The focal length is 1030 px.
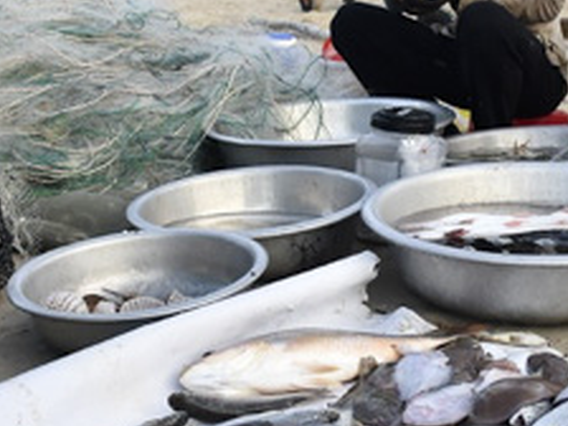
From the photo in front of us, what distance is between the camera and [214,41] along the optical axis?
477 centimetres

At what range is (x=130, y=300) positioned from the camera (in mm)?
3210

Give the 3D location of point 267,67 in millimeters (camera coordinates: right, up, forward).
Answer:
(-69, 660, 4665)

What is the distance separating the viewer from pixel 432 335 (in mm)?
2957

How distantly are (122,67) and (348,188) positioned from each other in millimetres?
1192

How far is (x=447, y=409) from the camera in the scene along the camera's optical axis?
2.48 m

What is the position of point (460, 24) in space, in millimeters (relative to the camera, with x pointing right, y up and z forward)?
(754, 807, 4319)

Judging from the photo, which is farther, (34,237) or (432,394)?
(34,237)

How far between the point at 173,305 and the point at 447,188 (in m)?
1.23

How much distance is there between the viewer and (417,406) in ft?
8.18

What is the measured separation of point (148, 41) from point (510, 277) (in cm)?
228

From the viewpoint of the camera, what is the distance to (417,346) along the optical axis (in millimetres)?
2824

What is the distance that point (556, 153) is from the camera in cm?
413

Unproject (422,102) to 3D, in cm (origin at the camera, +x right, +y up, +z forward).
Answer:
(63, 50, 461)

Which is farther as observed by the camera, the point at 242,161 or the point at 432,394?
the point at 242,161

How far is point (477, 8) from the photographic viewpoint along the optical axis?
4222 millimetres

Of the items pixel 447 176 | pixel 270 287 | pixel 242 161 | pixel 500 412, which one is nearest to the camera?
pixel 500 412

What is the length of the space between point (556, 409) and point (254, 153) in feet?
7.39

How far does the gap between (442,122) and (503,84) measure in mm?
355

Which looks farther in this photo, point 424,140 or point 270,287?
point 424,140

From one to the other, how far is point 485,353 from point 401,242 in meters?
0.48

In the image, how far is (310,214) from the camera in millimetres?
4026

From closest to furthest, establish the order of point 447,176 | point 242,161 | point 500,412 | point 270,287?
point 500,412
point 270,287
point 447,176
point 242,161
